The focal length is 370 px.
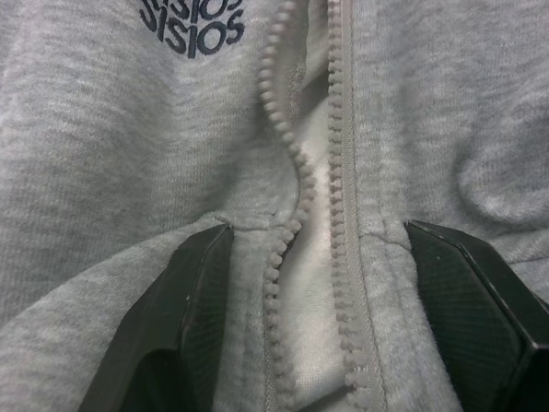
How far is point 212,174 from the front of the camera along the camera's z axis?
106 mm

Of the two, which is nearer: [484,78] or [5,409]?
[5,409]

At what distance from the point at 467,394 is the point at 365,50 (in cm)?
9.2

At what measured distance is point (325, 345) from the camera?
8.4 centimetres

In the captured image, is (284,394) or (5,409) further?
(284,394)

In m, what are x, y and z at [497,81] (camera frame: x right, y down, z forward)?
(0.061, -0.034, 0.098)

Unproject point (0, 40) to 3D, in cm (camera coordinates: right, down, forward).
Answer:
(-7.5, -4.5, 9.9)

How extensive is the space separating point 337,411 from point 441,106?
8.1 centimetres

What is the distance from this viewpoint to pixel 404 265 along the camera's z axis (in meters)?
0.089

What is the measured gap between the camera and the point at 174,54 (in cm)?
11.4

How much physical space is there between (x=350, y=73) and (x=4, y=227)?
3.75 inches

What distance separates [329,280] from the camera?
0.092 meters

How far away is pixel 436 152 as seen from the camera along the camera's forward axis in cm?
9.8

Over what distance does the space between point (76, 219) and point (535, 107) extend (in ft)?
0.379

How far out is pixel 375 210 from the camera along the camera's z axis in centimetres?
9.6

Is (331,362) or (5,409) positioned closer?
(5,409)

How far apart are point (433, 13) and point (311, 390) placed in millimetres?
106

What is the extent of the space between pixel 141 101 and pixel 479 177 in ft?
0.303

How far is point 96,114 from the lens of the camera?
0.291 feet

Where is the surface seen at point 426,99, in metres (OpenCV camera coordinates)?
(0.042, -0.030, 0.100)

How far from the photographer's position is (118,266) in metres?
0.080
